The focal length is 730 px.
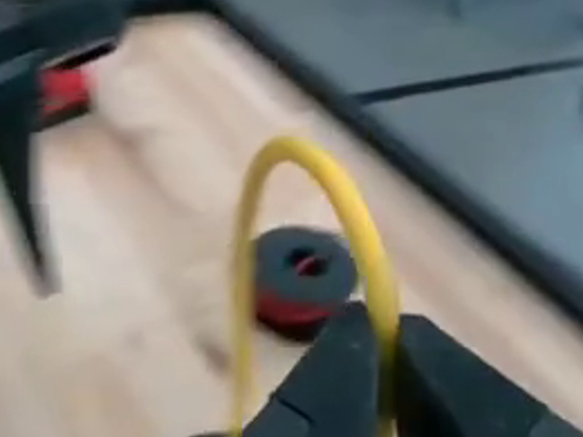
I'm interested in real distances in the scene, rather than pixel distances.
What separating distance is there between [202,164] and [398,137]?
0.16m

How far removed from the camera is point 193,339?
16.05 inches

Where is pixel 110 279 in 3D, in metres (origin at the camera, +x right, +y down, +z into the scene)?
(-0.106, 0.036, 0.433)

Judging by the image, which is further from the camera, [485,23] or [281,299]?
[485,23]

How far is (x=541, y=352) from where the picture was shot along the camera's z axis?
447 millimetres

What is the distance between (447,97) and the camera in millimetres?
2407

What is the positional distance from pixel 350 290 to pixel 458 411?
33.8 cm

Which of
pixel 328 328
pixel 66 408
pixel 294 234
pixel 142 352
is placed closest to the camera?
pixel 328 328

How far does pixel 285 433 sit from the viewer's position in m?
0.07

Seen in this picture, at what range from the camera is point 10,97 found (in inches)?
10.12

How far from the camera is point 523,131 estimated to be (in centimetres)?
231.0

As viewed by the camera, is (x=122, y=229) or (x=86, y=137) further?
(x=86, y=137)

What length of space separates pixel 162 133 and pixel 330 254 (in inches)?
7.87

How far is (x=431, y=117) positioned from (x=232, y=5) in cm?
160.9

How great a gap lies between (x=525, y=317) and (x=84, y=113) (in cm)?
35.8

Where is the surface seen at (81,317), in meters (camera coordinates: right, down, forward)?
(-0.115, 0.054, 0.406)

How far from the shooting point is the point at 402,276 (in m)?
0.48

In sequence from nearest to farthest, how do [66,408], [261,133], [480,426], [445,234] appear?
[480,426]
[66,408]
[445,234]
[261,133]

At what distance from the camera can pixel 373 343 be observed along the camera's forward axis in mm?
92

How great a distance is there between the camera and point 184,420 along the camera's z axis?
36.5 centimetres

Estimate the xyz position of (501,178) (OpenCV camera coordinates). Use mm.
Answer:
(600, -115, 2062)

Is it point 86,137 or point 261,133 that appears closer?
point 86,137

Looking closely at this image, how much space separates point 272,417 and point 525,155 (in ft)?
7.38
